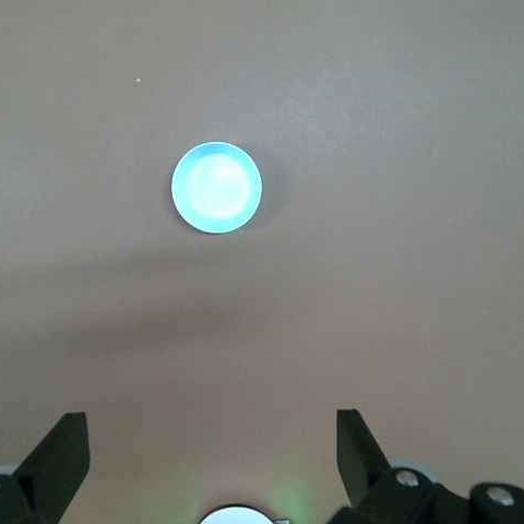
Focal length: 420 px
**Grasp planning: width of the blue bowl, in cm?**
approximately 12.6 cm

**Find the depth of the blue bowl. I need it in cm.**
approximately 60.0 cm

